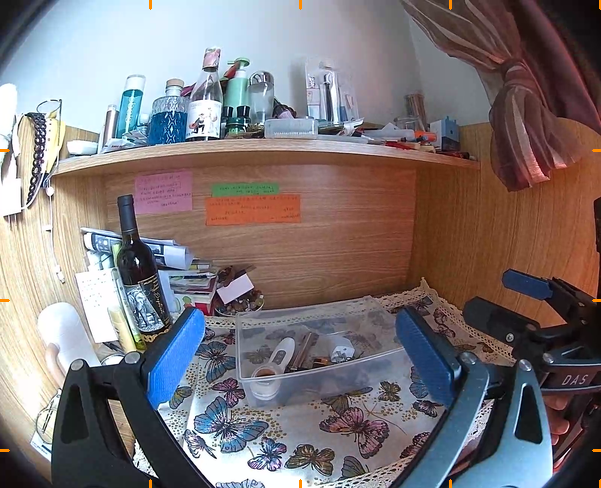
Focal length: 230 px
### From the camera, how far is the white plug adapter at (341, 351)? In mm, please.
339

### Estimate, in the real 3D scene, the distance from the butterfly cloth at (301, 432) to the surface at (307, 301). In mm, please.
358

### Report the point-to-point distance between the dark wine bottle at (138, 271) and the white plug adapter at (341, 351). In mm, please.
340

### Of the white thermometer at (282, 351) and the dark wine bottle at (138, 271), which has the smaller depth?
dark wine bottle

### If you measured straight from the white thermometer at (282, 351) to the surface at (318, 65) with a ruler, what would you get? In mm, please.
562

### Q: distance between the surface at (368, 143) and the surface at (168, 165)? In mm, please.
328

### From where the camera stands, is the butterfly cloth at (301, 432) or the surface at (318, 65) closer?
butterfly cloth at (301, 432)

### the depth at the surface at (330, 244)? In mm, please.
541

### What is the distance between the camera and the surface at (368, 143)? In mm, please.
296

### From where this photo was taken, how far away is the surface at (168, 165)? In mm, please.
338

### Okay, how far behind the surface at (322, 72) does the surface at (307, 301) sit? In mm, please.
174

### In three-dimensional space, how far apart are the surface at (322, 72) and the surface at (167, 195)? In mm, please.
422

